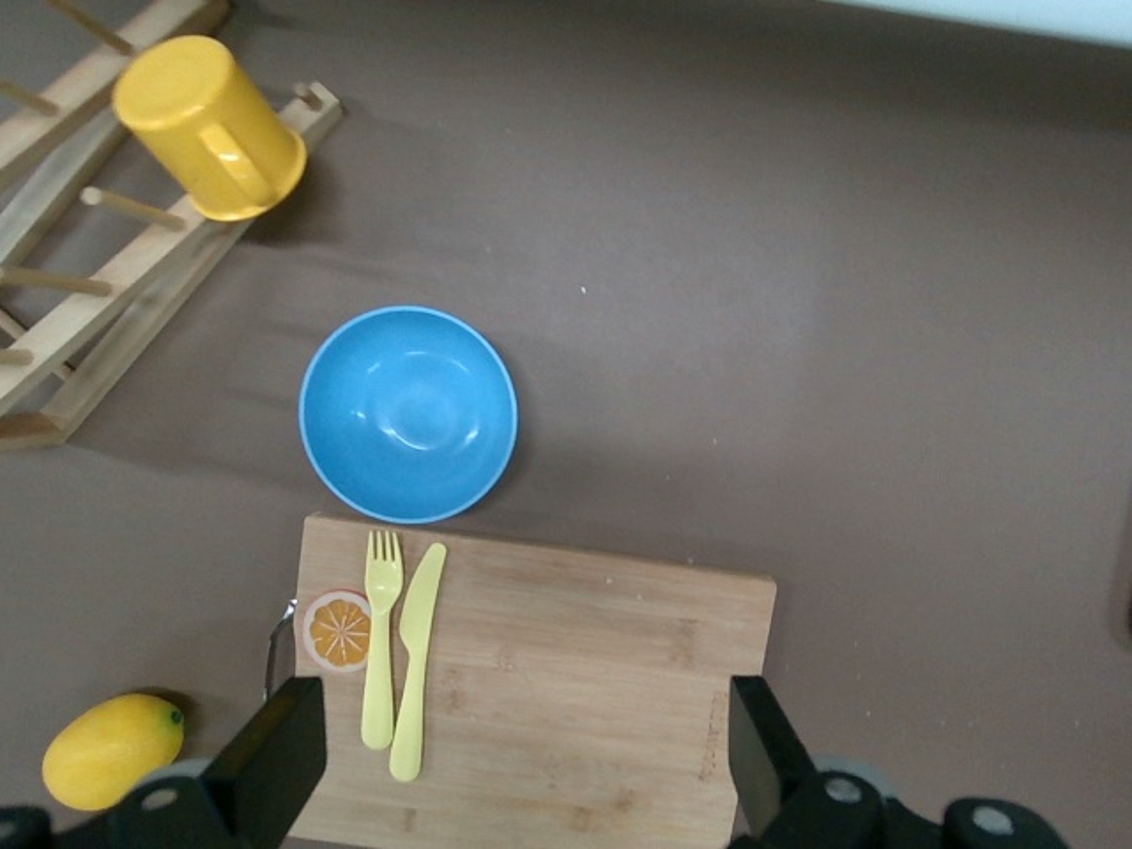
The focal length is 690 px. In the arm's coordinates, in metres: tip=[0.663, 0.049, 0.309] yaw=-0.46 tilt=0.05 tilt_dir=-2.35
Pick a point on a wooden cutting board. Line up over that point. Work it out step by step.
Wooden cutting board: at (584, 667)
Spot straight below the gripper: (563, 461)
Offset right in the picture ≈ 0.012 m
Offset up in the picture ≈ -0.143 m
Picture right, in the arm's axes = (cos(yaw), sin(yaw)) = (cos(-0.46), sin(-0.46)) = (0.896, -0.444)
Picture up, in the arm's axes = (-sin(yaw), cos(yaw)) = (0.444, 0.896)
Move = offset right × picture right + offset up × picture up = 0.012 × (0.896, -0.444) + (-0.143) × (0.444, 0.896) = (-0.053, -0.133) m
New position = tip + move = (0.663, 0.049) + (-0.053, -0.133) = (0.610, -0.084) m
Length of the move = √((-0.053)² + (-0.133)²) = 0.143 m
Lined up already (within 0.02 m)? 0.143 ≥ 0.02, so no
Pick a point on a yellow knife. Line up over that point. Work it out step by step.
Yellow knife: at (418, 609)
Spot straight below the gripper: (563, 461)
Offset right in the picture ≈ -0.101 m
Offset up in the picture ≈ -0.097 m
Picture right, in the arm's axes = (cos(yaw), sin(yaw)) = (cos(-0.46), sin(-0.46)) = (0.896, -0.444)
Picture up, in the arm's axes = (-sin(yaw), cos(yaw)) = (0.444, 0.896)
Move = offset right × picture right + offset up × picture up = -0.101 × (0.896, -0.444) + (-0.097) × (0.444, 0.896) = (-0.134, -0.042) m
New position = tip + move = (0.663, 0.049) + (-0.134, -0.042) = (0.529, 0.007) m
Length of the move = √((-0.134)² + (-0.042)²) = 0.140 m
Lined up already (within 0.02 m)? 0.140 ≥ 0.02, so no
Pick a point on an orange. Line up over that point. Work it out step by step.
Orange: at (336, 623)
Spot straight below the gripper: (563, 461)
Offset right in the picture ≈ -0.159 m
Offset up in the picture ≈ -0.105 m
Picture right, in the arm's axes = (cos(yaw), sin(yaw)) = (cos(-0.46), sin(-0.46)) = (0.896, -0.444)
Picture up, in the arm's axes = (-sin(yaw), cos(yaw)) = (0.444, 0.896)
Move = offset right × picture right + offset up × picture up = -0.159 × (0.896, -0.444) + (-0.105) × (0.444, 0.896) = (-0.189, -0.023) m
New position = tip + move = (0.663, 0.049) + (-0.189, -0.023) = (0.474, 0.026) m
Length of the move = √((-0.189)² + (-0.023)²) = 0.190 m
Lined up already (within 0.02 m)? 0.190 ≥ 0.02, so no
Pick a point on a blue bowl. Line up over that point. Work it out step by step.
Blue bowl: at (407, 398)
Spot straight below the gripper: (563, 461)
Offset right in the picture ≈ -0.103 m
Offset up in the picture ≈ 0.048 m
Picture right, in the arm's axes = (cos(yaw), sin(yaw)) = (cos(-0.46), sin(-0.46)) = (0.896, -0.444)
Picture up, in the arm's axes = (-sin(yaw), cos(yaw)) = (0.444, 0.896)
Move = offset right × picture right + offset up × picture up = -0.103 × (0.896, -0.444) + 0.048 × (0.444, 0.896) = (-0.071, 0.089) m
New position = tip + move = (0.663, 0.049) + (-0.071, 0.089) = (0.592, 0.138) m
Length of the move = √((-0.071)² + 0.089²) = 0.114 m
Lined up already (within 0.02 m)? 0.114 ≥ 0.02, so no
